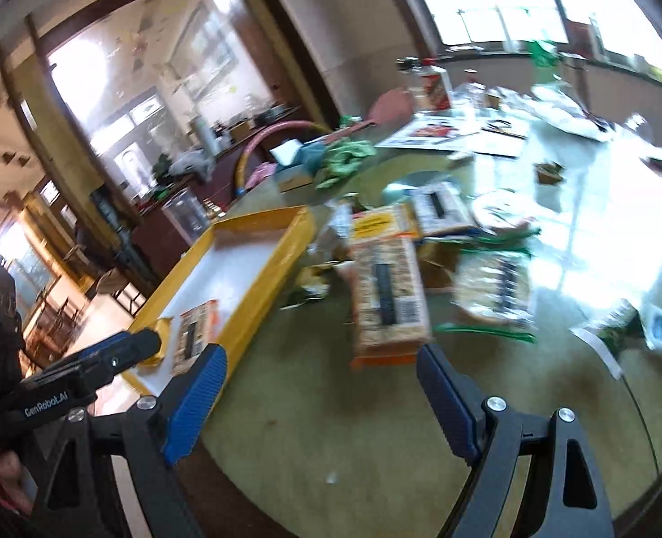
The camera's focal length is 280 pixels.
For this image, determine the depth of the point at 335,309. 32cm.
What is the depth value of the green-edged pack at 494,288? 20cm.
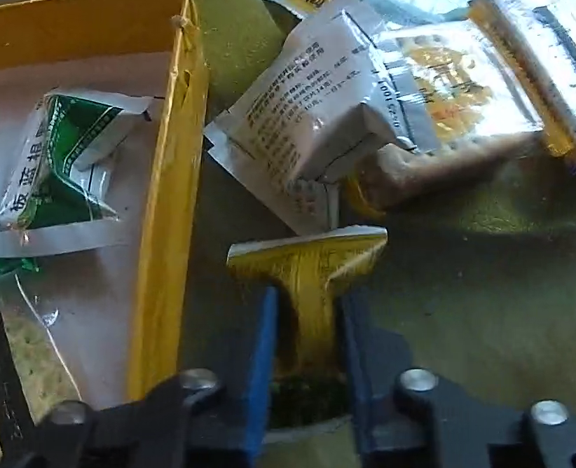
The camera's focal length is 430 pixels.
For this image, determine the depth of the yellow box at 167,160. 12cm.
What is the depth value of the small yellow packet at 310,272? 12cm.
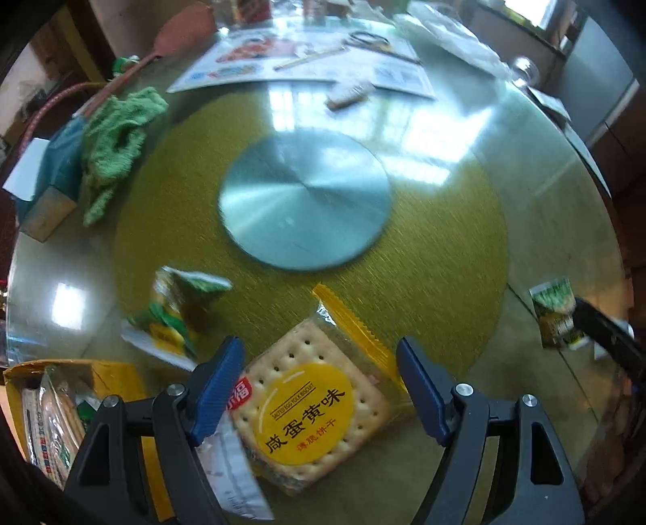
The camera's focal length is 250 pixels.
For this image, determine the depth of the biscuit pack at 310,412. 10cm.
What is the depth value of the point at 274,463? 9cm.
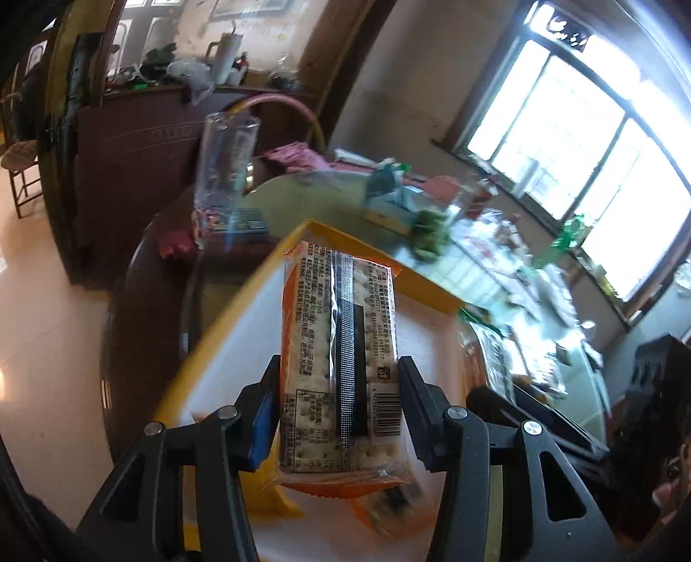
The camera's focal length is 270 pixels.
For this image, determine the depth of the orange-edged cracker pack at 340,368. 10cm.
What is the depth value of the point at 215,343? 17cm.
